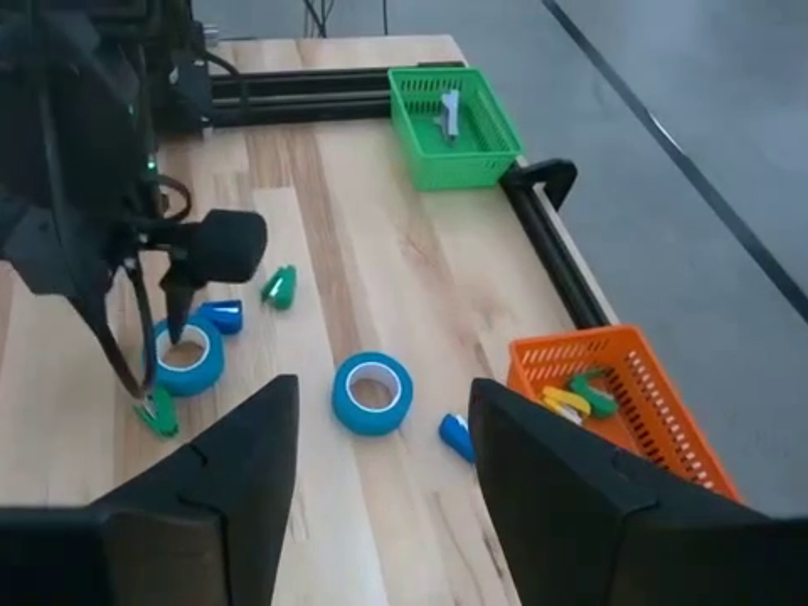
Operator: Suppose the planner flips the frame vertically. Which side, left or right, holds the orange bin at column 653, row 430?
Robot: right
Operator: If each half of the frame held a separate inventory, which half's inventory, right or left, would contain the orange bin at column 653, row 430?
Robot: right
